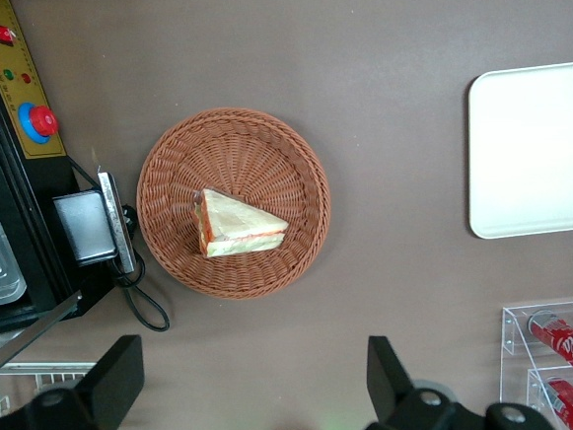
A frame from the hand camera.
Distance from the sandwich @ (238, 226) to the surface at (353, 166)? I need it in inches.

roughly 8.5 in

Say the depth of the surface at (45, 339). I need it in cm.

roughly 68.2 cm

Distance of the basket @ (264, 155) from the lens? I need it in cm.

roughly 59.6 cm

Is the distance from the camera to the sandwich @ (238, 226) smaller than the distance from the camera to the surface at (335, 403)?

yes

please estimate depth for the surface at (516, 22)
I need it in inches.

roughly 22.5 in

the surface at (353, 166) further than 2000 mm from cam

no

